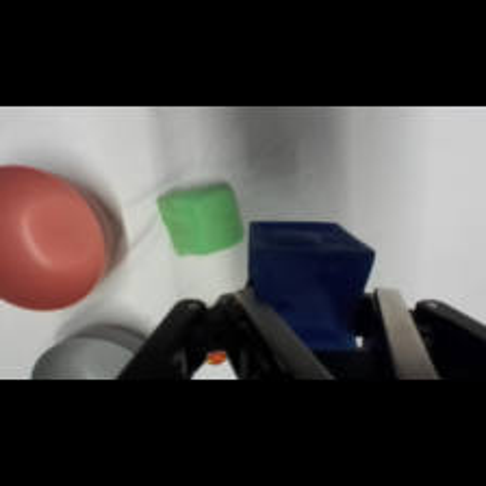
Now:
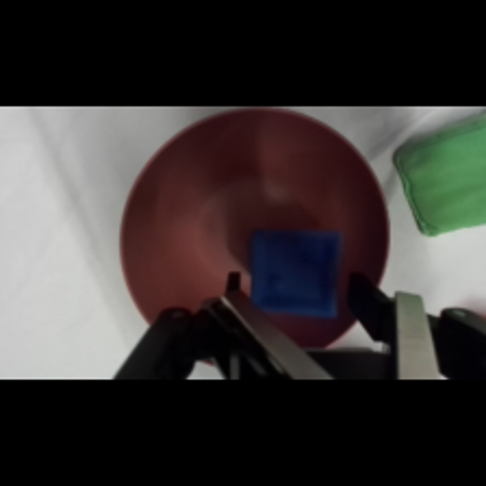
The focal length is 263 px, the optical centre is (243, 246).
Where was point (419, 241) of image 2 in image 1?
[177, 258]
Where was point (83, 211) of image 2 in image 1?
out of view
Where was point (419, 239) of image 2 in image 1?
[177, 256]
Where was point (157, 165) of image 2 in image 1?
out of view
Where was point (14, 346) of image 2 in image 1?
out of view
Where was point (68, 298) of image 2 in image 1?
out of view
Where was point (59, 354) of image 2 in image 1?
out of view
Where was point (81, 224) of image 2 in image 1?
out of view
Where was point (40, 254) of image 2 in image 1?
out of view
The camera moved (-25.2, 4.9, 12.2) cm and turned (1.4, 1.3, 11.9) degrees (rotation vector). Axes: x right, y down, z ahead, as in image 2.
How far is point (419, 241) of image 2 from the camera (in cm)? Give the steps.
In image 1: (177, 258)
Lens distortion: small
Corrected for the turn = (177, 258) rotated by (-1.4, -1.3, -11.9) degrees = (175, 279)
Parallax in x = 175 − 419 = -244 px
Pixels from centre = 175 − 243 = -68 px
Depth = (focal length × move right − pixels from centre × move ahead) ÷ parallax = (263 × (-25.2) − (-68) × 12.2) ÷ (-244) = (-6627.6 − (-829.6)) ÷ (-244) = -5798 ÷ (-244) = 23.8 cm
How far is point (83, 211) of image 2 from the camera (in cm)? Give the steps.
In image 1: out of view, so can't triangulate
Depth ≈ 21.4 cm
